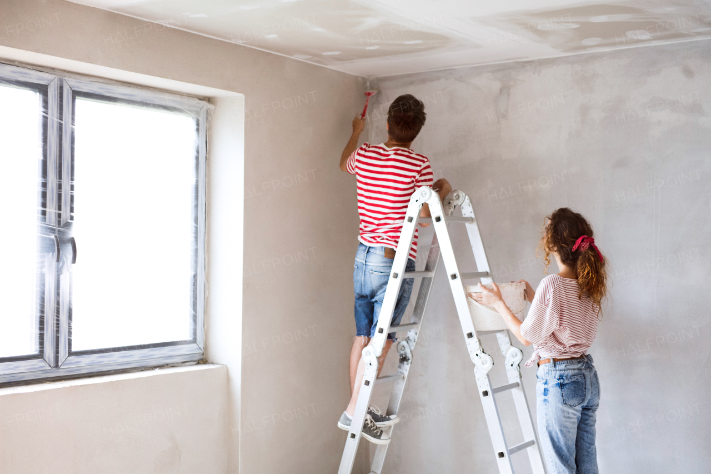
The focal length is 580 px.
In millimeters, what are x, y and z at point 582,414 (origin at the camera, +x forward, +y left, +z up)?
(2289, -890, -696)

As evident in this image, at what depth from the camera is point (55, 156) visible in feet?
8.07

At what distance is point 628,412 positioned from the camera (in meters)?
2.74

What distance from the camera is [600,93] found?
9.23ft

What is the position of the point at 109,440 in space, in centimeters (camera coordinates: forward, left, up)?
(246, 104, -86)

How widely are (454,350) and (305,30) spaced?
1836 millimetres

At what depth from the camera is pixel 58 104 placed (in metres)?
2.47

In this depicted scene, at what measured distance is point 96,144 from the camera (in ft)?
8.56

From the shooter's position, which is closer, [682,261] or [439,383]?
[682,261]

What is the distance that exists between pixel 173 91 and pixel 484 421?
2.32 metres

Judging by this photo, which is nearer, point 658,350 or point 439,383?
point 658,350

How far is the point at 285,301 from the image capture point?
3.06 metres

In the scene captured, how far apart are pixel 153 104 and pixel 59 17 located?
0.60m

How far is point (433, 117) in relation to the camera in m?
3.32

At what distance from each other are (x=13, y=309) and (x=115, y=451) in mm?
725

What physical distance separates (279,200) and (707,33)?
2091 mm

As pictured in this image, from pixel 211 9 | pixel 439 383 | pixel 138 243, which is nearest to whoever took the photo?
pixel 211 9

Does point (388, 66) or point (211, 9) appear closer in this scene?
point (211, 9)

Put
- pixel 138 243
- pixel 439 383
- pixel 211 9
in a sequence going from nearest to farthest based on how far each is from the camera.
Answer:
1. pixel 211 9
2. pixel 138 243
3. pixel 439 383

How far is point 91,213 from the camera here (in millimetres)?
2598

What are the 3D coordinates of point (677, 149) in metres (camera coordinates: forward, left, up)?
(2.64, -1.46, 0.40)

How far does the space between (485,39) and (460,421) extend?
6.51 ft

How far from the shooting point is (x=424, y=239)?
3381 mm
